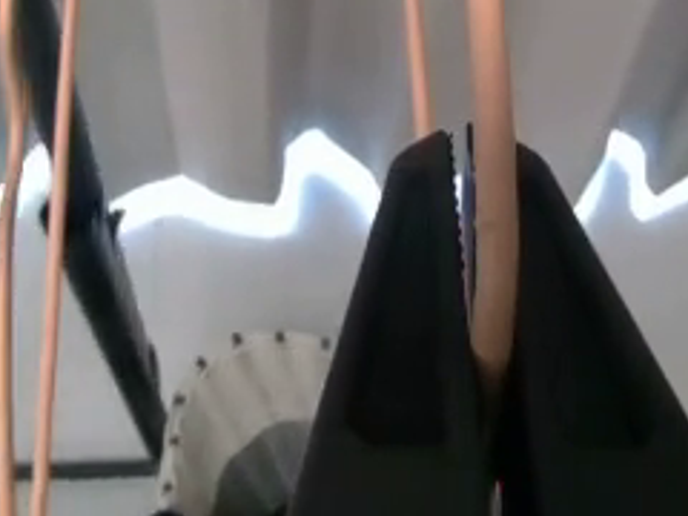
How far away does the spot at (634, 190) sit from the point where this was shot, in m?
1.323m

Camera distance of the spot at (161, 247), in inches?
48.3in

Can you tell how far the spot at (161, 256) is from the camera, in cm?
122.1cm

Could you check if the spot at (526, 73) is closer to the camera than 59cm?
No

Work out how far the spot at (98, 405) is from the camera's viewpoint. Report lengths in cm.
114.2cm

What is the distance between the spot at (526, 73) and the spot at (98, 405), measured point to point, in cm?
64.4cm

